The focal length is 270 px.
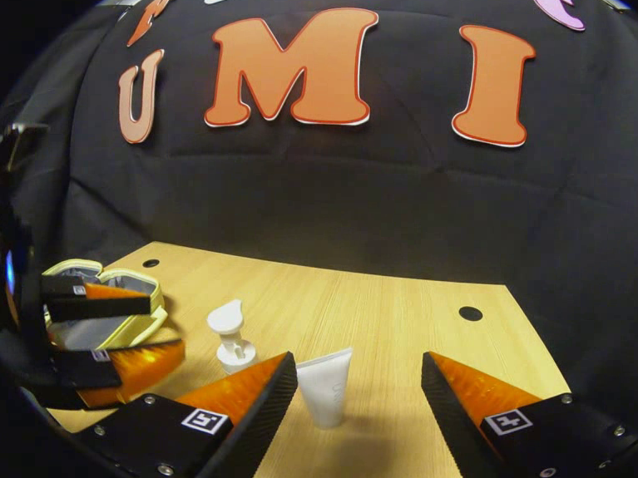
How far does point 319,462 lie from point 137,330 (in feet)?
1.248

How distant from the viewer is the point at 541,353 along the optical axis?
1.189 feet

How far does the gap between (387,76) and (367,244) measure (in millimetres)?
435

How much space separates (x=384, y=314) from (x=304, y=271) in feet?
0.831

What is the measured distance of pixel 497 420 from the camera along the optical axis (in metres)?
0.055

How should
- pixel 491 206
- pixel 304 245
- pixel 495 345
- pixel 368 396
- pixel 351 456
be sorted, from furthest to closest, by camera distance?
pixel 304 245
pixel 491 206
pixel 495 345
pixel 368 396
pixel 351 456

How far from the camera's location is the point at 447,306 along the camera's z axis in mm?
549

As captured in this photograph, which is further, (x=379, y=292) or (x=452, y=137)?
(x=379, y=292)

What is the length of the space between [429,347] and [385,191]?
37.1cm

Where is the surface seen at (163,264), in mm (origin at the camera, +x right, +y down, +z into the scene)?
(-457, 73, 702)

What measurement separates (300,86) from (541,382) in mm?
798

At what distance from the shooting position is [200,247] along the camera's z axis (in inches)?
30.32

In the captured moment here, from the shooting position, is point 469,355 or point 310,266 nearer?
point 469,355

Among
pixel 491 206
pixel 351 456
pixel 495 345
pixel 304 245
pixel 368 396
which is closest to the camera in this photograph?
pixel 351 456

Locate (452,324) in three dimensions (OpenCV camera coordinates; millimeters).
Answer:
(273, 197, 487)

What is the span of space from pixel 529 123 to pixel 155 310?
2.821ft

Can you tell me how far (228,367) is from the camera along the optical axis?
25.5 cm

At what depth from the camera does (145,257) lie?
74.3 centimetres

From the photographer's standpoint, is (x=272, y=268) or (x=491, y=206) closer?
(x=491, y=206)

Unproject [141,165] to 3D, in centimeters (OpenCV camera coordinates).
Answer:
(-52.9, -25.4, 65.7)

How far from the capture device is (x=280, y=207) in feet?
2.114

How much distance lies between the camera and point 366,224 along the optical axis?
61.9cm

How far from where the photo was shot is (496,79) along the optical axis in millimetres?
380
